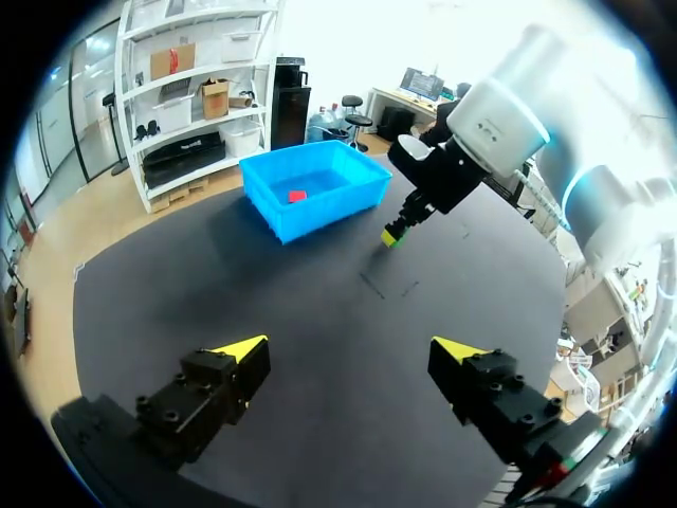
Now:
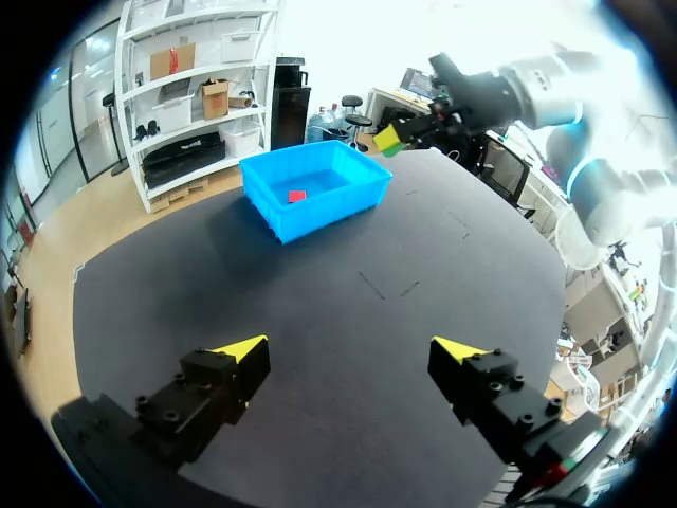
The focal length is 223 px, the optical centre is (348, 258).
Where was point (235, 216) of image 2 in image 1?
[235, 216]
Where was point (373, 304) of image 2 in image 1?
[374, 304]
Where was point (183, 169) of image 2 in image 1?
[183, 169]
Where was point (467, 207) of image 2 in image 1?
[466, 208]
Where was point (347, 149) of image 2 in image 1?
[347, 149]
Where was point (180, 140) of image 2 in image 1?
[180, 140]
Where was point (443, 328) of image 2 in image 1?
[443, 328]
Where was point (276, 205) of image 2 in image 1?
[276, 205]
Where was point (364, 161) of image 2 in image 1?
[364, 161]
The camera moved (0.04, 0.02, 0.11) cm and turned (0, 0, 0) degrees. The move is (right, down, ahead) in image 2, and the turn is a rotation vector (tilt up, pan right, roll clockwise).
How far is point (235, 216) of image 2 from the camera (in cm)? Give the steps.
In image 1: (235, 216)
Lens distortion: too large to triangulate
Depth ≈ 34.2 cm
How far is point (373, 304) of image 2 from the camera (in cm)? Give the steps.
In image 1: (374, 304)
Lens distortion: small
Corrected for the turn = (374, 304) rotated by (0, 0, 0) degrees = (374, 304)
Disparity in x = 374 - 373 = 1 px, too small to triangulate
Depth ≈ 28.8 cm
